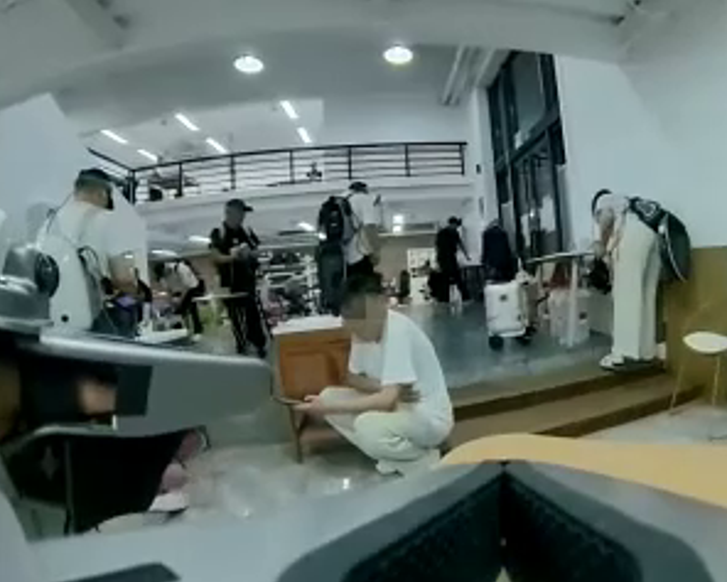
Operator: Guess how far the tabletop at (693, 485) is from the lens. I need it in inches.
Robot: 21.8 inches.
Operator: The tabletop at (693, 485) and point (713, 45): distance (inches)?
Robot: 98.3 inches.
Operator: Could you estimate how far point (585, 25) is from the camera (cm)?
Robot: 213.0 centimeters.
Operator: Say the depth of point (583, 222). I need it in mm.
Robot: 3211 millimeters.
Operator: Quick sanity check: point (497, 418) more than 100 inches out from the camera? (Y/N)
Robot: N.
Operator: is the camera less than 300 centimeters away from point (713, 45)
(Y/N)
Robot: Y.
